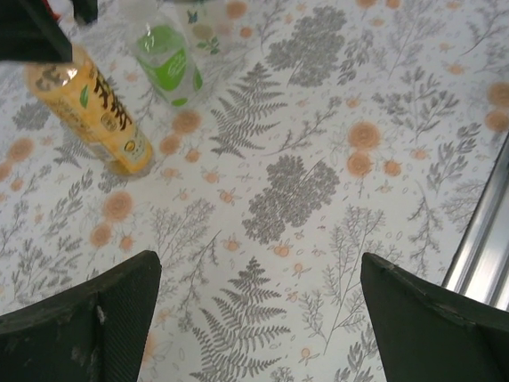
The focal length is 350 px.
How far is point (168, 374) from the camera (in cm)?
36.8
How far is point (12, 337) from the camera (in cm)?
6.4
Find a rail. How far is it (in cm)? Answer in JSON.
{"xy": [499, 248], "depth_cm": 36.7}
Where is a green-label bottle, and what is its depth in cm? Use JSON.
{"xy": [170, 62], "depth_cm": 40.5}
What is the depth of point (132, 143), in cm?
41.0
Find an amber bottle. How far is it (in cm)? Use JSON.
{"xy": [94, 111], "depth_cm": 34.3}
